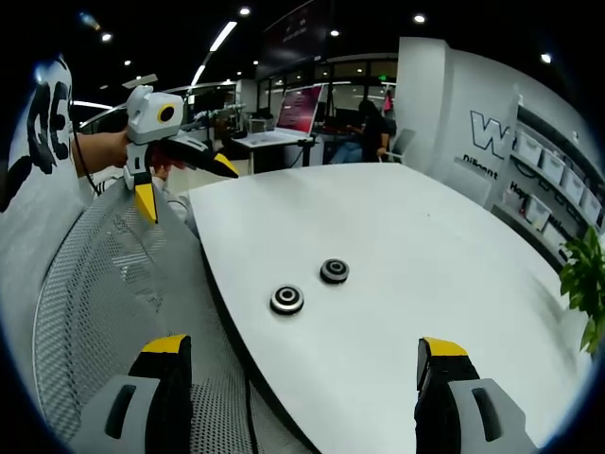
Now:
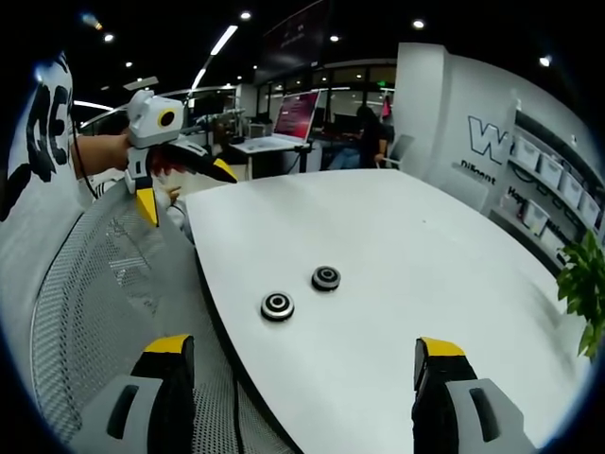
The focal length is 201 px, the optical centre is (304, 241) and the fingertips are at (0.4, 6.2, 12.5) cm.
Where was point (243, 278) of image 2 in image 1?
[250, 272]
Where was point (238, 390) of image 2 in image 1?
[250, 384]
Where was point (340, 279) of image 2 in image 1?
[349, 272]
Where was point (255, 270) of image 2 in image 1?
[263, 264]
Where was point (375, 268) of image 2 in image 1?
[382, 261]
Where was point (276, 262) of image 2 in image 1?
[283, 256]
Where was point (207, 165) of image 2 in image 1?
[208, 160]
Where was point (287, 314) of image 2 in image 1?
[297, 307]
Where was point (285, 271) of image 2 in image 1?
[292, 266]
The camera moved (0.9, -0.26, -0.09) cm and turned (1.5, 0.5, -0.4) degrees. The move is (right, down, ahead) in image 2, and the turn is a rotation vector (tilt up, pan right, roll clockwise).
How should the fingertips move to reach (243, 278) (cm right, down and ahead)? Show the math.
In image 1: (250, 272)
Lens distortion: small
With the camera's turn undone = (250, 272) rotated by (-1.5, -0.5, 0.4) degrees = (248, 277)
Parallax in x = 248 - 243 = 5 px, too small to triangulate
Depth ~ 30.2 cm
Right of the camera ~ -9.6 cm
Down from the camera ~ 5.8 cm
Offset = (right, down, depth) - fingertips = (-9.6, 5.8, 30.2) - (0.4, 6.2, 12.5) = (-10.0, -0.4, 17.7) cm
Between the fingers? no
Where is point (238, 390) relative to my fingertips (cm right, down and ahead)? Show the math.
In image 1: (250, 384)
Lens distortion: too large to triangulate
Depth ~ 17.1 cm
Right of the camera ~ -7.4 cm
Down from the camera ~ 16.7 cm
Offset = (right, down, depth) - fingertips = (-7.4, 16.7, 17.1) - (0.4, 6.2, 12.5) = (-7.8, 10.5, 4.6) cm
Between the fingers? no
